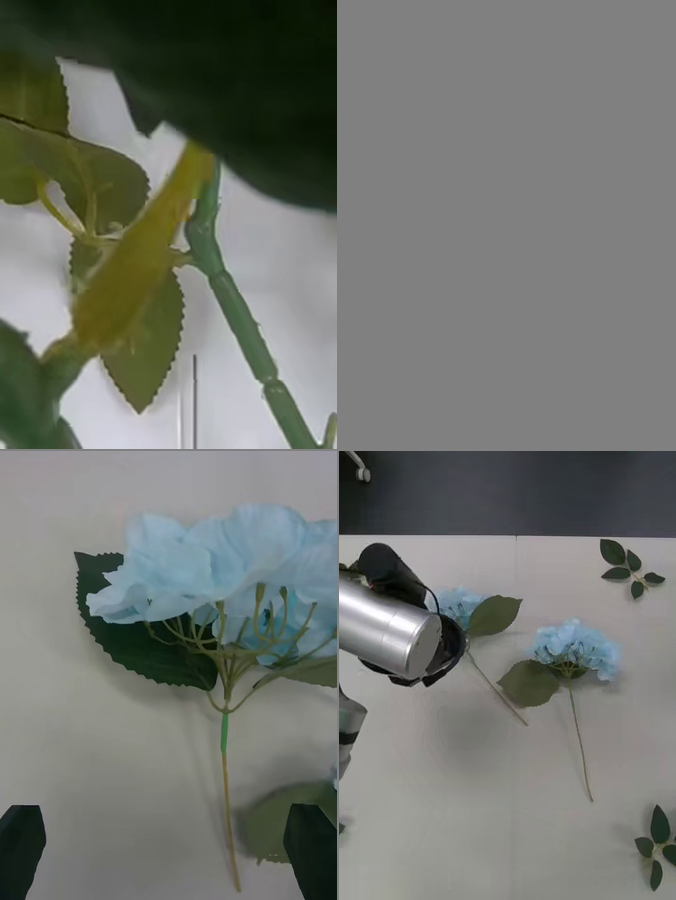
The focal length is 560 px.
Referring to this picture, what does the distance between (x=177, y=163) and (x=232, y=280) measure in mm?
39

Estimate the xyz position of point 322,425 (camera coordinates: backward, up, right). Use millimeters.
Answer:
(-181, -66, 51)

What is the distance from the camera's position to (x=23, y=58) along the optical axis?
160 mm

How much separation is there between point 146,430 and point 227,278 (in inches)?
2.24

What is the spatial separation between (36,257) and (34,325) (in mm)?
22

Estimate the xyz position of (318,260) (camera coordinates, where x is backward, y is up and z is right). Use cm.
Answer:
(-17.6, -1.2, 4.6)

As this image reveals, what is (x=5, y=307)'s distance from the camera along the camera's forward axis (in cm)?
17.0

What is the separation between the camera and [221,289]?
0.555ft

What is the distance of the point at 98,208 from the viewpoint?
164 millimetres

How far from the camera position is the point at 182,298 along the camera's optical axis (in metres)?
0.167

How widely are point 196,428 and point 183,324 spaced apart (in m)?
0.036

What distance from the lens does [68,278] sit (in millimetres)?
171

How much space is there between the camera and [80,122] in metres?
0.167

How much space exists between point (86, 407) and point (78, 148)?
8.2 cm

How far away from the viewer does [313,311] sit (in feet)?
0.581

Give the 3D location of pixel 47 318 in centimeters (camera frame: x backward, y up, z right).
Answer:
(-17.1, -3.0, -3.8)

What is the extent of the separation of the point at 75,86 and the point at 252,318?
0.088 m

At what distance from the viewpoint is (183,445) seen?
0.584 feet
